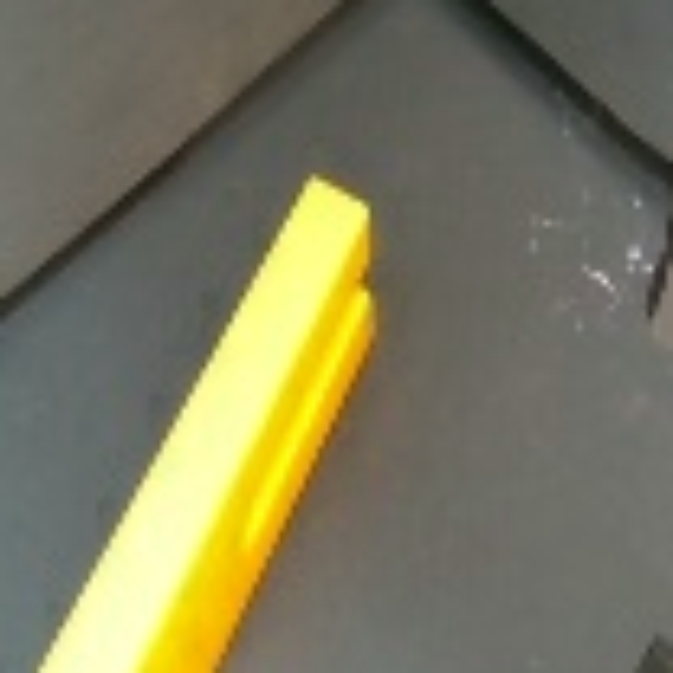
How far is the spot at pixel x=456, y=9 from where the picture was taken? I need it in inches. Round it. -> Approximately 16 inches.
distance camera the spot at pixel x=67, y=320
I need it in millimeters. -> Approximately 343 millimeters.
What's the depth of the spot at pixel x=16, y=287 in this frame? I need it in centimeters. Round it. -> Approximately 35 centimeters.
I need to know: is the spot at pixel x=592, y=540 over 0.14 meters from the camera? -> Yes.
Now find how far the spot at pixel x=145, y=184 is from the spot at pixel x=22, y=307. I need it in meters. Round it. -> Approximately 0.05 meters.
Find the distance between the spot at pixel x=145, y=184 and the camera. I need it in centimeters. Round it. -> Approximately 37 centimeters.
